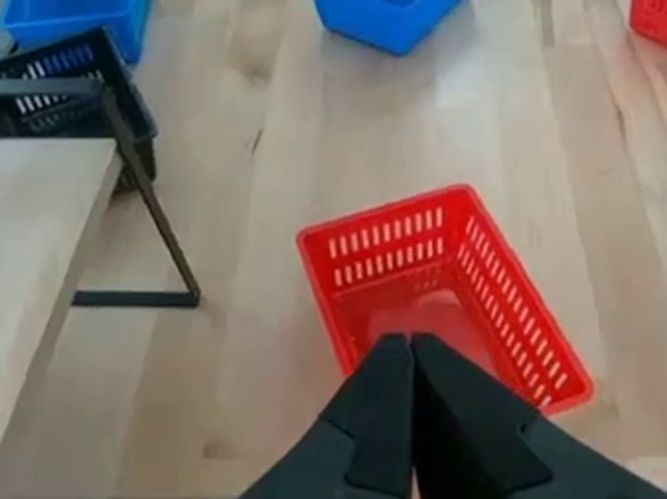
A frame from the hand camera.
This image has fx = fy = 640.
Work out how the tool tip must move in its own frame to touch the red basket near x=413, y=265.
3.0cm to the right, then 10.2cm down, then 29.9cm forward
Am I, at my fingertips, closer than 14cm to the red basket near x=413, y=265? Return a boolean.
False
